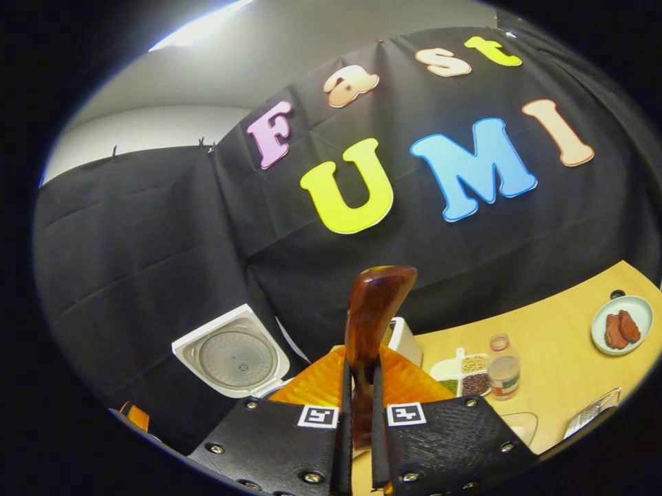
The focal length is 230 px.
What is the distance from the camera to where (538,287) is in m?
0.491

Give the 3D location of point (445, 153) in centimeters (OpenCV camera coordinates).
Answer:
(35.5, -34.9, 58.3)

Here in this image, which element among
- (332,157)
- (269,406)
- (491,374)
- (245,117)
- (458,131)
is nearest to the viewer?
(269,406)

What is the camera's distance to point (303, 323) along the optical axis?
1.042 m

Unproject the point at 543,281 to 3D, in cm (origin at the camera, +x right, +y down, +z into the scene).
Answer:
(69.6, 12.5, 47.8)

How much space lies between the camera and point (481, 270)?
1.988 ft

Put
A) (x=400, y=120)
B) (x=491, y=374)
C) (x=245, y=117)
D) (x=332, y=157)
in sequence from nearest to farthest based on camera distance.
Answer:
(x=491, y=374), (x=400, y=120), (x=332, y=157), (x=245, y=117)

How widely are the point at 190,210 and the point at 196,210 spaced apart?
0.035 metres

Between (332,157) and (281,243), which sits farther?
(281,243)

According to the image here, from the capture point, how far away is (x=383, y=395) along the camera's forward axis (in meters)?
0.074

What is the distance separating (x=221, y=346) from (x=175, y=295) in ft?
2.574

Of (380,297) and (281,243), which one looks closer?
(380,297)

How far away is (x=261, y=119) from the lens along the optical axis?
2.992 feet

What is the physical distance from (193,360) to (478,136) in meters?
1.051

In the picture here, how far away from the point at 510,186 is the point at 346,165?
1.879 ft

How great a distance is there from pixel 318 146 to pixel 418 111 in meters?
0.411

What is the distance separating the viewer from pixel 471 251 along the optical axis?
24.20 inches

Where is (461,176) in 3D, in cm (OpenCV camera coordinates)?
(39.9, -26.1, 57.6)

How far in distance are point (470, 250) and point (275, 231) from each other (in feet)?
2.619

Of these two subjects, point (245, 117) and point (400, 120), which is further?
point (245, 117)

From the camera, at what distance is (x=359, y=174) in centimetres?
74.9

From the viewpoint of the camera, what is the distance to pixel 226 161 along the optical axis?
43.42 inches

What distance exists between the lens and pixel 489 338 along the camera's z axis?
1.503 feet
